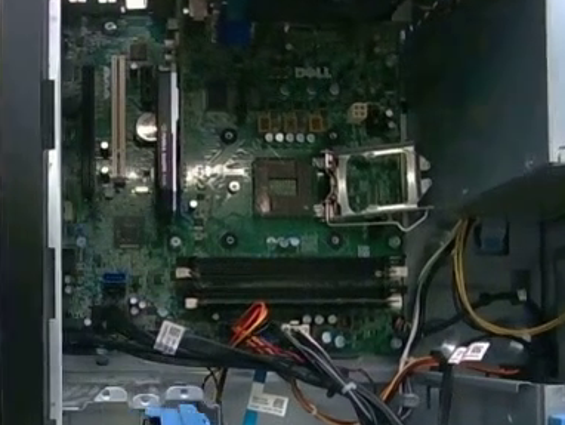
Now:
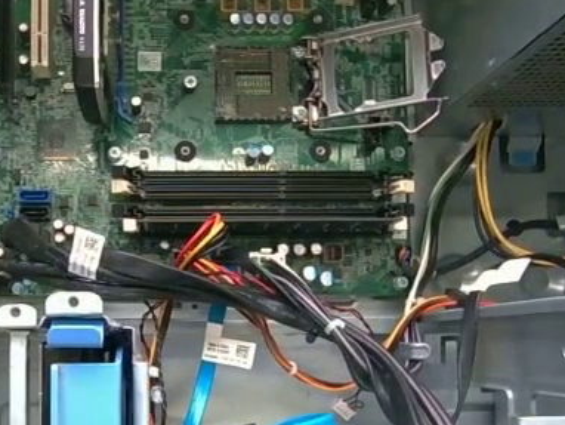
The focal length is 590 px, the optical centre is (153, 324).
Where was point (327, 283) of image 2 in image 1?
[340, 345]
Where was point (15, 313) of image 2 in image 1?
[145, 399]
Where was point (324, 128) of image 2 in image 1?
[338, 223]
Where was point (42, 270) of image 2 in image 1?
[133, 346]
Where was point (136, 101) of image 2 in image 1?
[193, 203]
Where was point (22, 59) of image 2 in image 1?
[103, 169]
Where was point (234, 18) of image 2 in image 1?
[268, 137]
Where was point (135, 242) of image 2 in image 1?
[190, 312]
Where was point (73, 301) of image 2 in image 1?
[183, 391]
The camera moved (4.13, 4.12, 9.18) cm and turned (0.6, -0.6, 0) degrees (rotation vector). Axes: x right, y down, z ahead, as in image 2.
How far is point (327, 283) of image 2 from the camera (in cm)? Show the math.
Same point in image 1: (340, 345)
Lens distortion: small
With the camera's turn undone = (340, 345) rotated by (-0.6, 0.6, 0) degrees = (347, 351)
Parallax in y = 351 - 283 = 68 px
Pixels from centre = 351 - 324 = 27 px
Depth = (focal length × move down - pixels from centre × move ahead) / parallax = (590 × 4.12 - 27 × 9.18) / 68 = (2430.8 - 247.86) / 68 = 2182.94 / 68 = 32.1 cm
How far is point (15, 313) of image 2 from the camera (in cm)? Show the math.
Same point in image 1: (145, 399)
Lens distortion: small
With the camera's turn undone = (145, 399) rotated by (-0.6, 0.6, 0) degrees = (151, 405)
Parallax in x = 151 - 15 = 136 px
Pixels from centre = 151 - 153 = -2 px
Depth = (focal length × move right - pixels from centre × move ahead) / parallax = (590 × 4.13 - (-2) × 9.18) / 136 = (2436.7 - (-18.36)) / 136 = 2455.06 / 136 = 18.1 cm
